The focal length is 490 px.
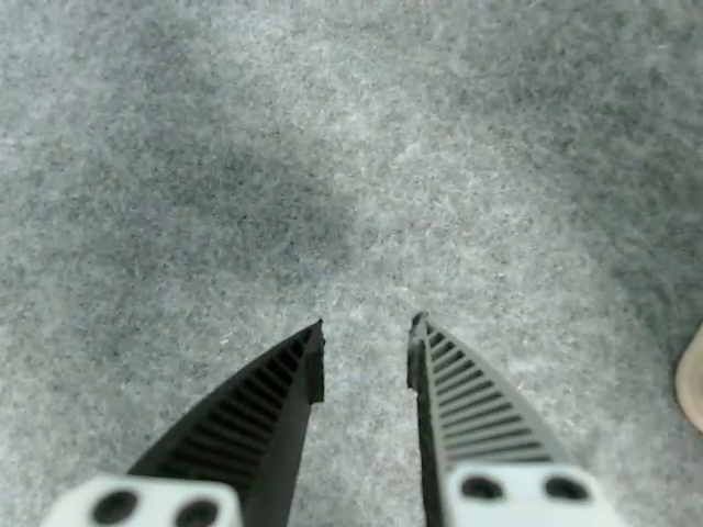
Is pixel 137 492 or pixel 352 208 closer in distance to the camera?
pixel 137 492

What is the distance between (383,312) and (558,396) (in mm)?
61

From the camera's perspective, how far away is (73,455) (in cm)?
17.5

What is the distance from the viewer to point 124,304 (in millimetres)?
175

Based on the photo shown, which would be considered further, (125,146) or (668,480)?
(125,146)

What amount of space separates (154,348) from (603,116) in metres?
0.169

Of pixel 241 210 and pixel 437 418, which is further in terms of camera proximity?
pixel 241 210

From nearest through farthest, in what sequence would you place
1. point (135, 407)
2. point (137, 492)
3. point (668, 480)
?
point (137, 492)
point (668, 480)
point (135, 407)

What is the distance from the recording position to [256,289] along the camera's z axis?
0.171 meters

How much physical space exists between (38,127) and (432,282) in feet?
0.501

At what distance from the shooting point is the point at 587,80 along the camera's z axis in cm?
16.1

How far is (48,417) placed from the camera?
17.7 centimetres

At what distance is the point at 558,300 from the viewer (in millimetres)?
160

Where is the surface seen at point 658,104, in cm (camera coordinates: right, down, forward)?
(9.8, -5.1, 15.9)

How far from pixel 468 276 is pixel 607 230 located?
0.046 meters

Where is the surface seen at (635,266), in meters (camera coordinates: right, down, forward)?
(0.090, 0.001, 0.158)

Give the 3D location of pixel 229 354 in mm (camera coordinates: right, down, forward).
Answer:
(-42, 31, 171)

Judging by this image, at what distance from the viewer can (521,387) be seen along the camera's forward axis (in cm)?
16.0

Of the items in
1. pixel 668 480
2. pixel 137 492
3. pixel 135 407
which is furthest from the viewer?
pixel 135 407

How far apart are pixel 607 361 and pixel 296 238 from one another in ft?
0.356

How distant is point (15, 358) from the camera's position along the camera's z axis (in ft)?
0.586

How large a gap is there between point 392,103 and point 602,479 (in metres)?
0.138

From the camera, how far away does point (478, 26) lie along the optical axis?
166 millimetres
